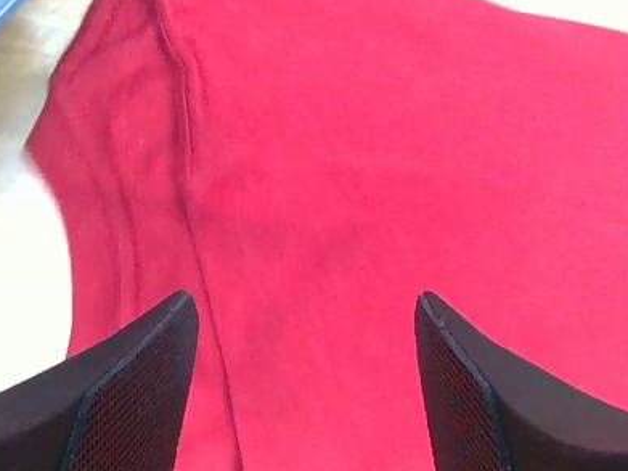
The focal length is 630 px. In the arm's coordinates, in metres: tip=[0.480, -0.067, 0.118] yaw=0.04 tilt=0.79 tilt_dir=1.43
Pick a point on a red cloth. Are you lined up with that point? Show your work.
Red cloth: at (301, 139)
Where the gripper would land if lowered straight down: (269, 250)
Offset right in the image ≈ 0.012 m
Offset up in the image ≈ 0.043 m
Image right, in the arm's axes = (cos(yaw), sin(yaw)) = (cos(0.04), sin(0.04)) = (0.999, 0.040)
Image up, in the arm's axes = (-sin(yaw), cos(yaw)) = (-0.040, 0.999)
Move = offset right × image right + offset up × image up = 0.012 × (0.999, 0.040) + 0.043 × (-0.040, 0.999) = (0.010, 0.043) m
Target = tip + move = (0.480, -0.067) + (0.010, 0.043) = (0.490, -0.024) m
Distance to move = √(0.010² + 0.043²) = 0.044 m
Lined up (within 0.02 m)? 0.044 ≥ 0.02, so no
